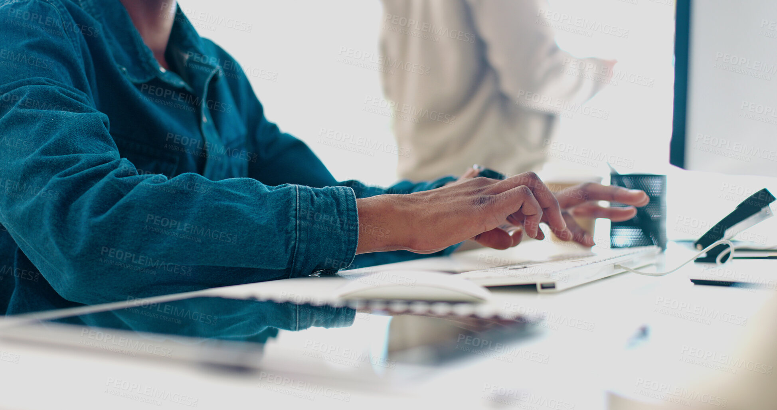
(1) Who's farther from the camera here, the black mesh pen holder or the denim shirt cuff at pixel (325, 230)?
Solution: the black mesh pen holder
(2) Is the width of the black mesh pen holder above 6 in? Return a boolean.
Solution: false
